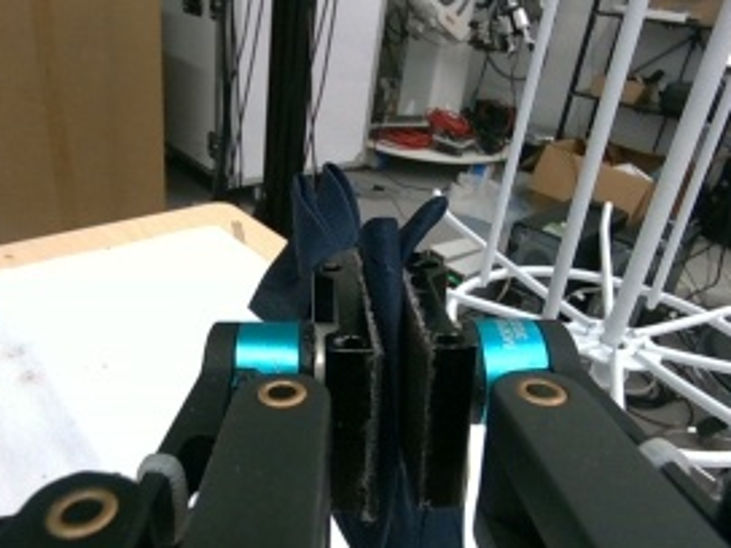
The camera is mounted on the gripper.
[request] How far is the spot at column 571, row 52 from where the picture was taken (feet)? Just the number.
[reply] 10.4
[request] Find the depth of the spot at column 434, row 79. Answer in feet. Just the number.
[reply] 10.0
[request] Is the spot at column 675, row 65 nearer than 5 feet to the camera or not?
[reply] no
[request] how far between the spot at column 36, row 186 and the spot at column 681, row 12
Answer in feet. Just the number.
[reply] 9.2
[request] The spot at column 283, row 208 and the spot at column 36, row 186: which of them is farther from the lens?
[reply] spot at column 36, row 186
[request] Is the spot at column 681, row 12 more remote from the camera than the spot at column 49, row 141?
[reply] yes
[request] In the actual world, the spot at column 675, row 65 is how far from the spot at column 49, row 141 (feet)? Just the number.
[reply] 9.2
